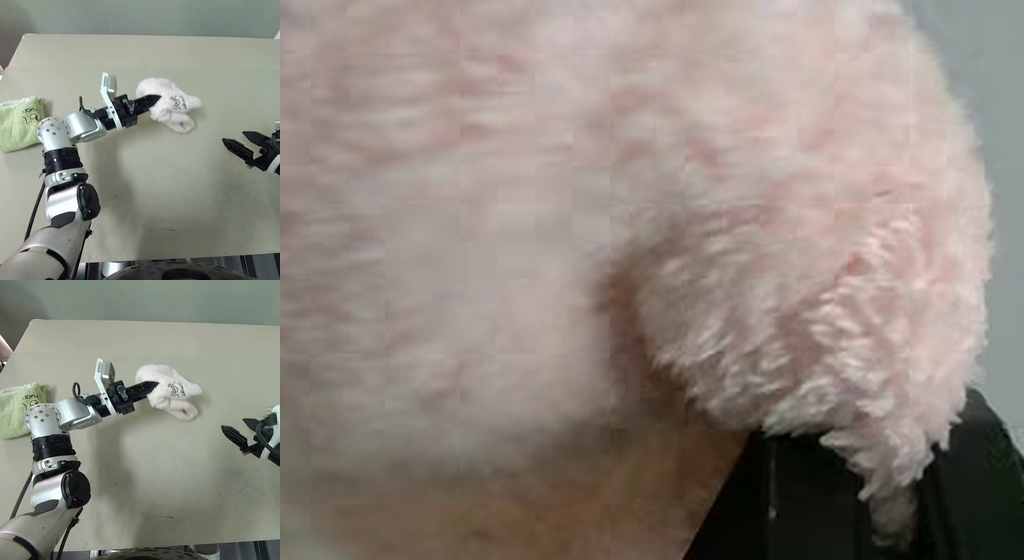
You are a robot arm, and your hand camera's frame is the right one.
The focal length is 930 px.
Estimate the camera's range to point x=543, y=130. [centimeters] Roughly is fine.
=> 7
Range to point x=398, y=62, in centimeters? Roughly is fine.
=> 6
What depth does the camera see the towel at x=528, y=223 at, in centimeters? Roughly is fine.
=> 7
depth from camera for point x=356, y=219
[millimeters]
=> 67
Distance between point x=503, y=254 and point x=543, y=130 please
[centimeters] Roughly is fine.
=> 1
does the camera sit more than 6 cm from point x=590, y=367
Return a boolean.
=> True
